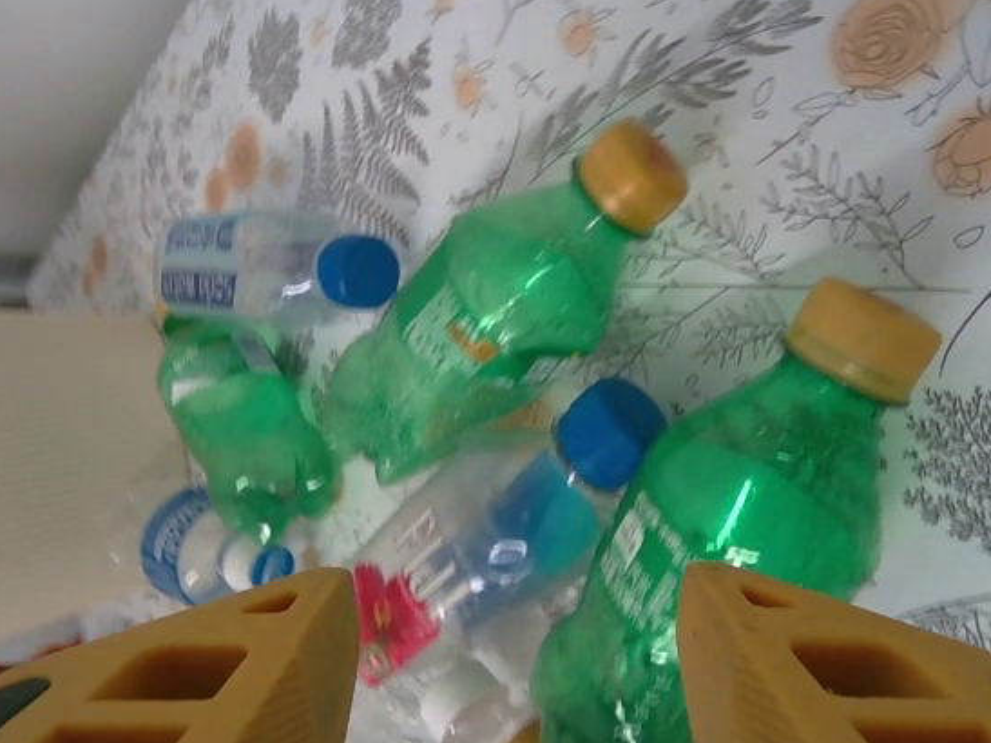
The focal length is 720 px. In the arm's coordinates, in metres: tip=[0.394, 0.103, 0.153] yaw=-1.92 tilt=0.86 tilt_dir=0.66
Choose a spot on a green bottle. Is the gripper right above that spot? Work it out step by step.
Green bottle: at (731, 522)
Spot straight below the gripper: (807, 481)
Offset right in the image ≈ -0.013 m
Offset up in the image ≈ -0.010 m
Image right, in the arm's axes = (cos(yaw), sin(yaw)) = (cos(-1.92), sin(-1.92)) = (-0.342, -0.940)
Image up, in the arm's axes = (-sin(yaw), cos(yaw)) = (0.940, -0.342)
Move = offset right · image right + offset up · image up = -0.013 · (-0.342, -0.940) + (-0.010) · (0.940, -0.342) = (-0.005, 0.016) m
Goal = tip + move = (0.394, 0.103) + (-0.005, 0.016) = (0.389, 0.119) m
Distance to move = √((-0.005)² + 0.016²) = 0.017 m
Lined up (within 0.02 m)? 0.017 < 0.02, so yes
